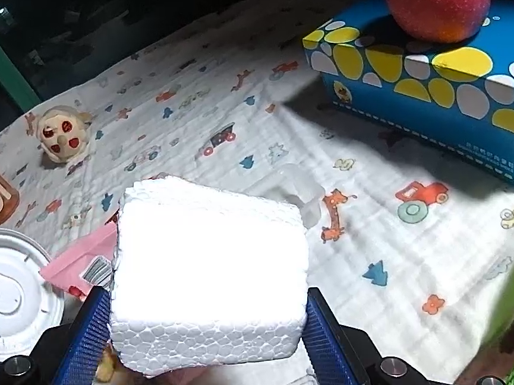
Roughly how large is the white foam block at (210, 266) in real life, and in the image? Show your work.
Physical size ≈ 5.5 cm
Edge pixels: (205, 366), (214, 189)
Size in the image = √((214 - 205)² + (366 - 189)²) = 177 px
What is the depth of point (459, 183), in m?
0.221
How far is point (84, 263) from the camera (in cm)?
23.5
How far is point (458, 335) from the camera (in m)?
0.155
